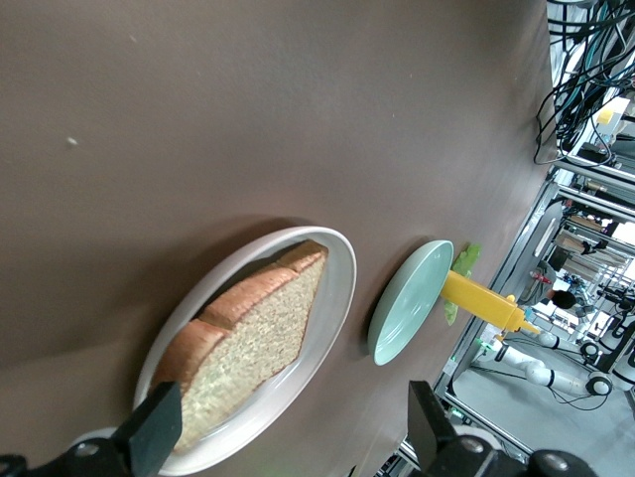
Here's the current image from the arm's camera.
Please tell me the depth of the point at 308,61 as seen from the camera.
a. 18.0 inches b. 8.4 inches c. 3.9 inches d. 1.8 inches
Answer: b. 8.4 inches
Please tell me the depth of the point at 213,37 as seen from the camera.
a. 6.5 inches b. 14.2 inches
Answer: a. 6.5 inches
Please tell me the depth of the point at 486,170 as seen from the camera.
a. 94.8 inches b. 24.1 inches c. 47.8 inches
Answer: b. 24.1 inches
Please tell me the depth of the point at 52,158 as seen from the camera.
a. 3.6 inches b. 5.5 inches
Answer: b. 5.5 inches
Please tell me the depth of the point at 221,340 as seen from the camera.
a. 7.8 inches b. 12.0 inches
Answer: a. 7.8 inches
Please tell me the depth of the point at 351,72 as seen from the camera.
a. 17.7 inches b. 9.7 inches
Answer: b. 9.7 inches
